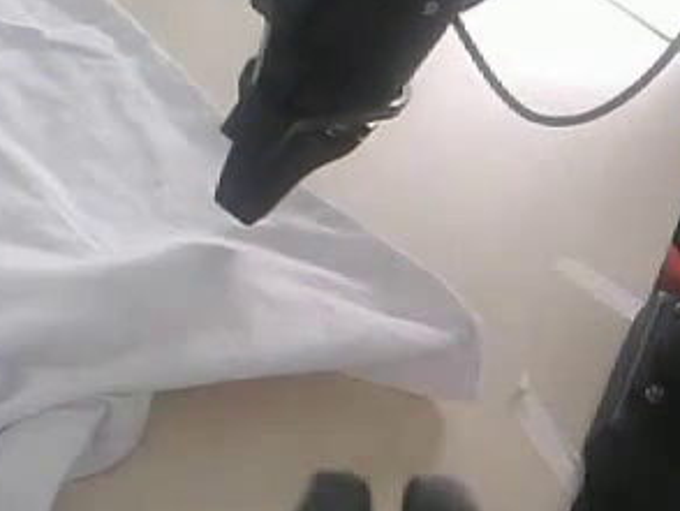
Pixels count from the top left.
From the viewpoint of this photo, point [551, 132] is 68.2cm away.
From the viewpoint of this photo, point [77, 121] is 53.6cm away.
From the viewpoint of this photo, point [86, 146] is 52.8cm away.
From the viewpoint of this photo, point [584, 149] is 68.5cm away.
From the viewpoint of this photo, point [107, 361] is 44.7cm away.
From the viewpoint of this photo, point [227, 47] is 61.4cm away.
